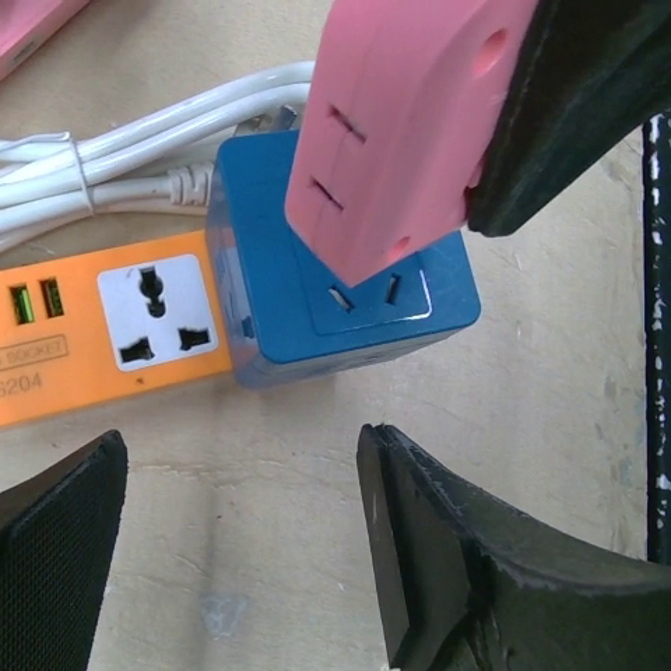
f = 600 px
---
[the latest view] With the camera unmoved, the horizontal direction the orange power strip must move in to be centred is right.
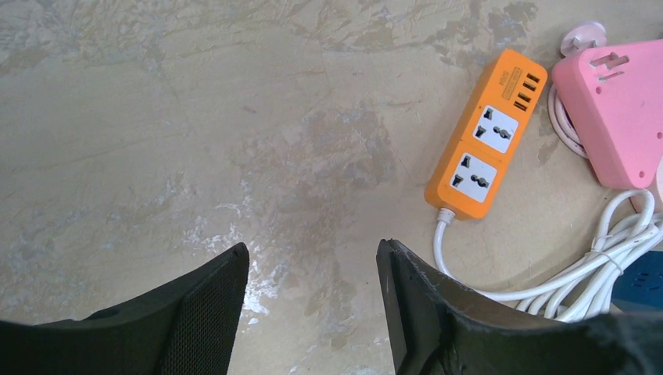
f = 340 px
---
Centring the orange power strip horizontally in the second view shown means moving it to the left.
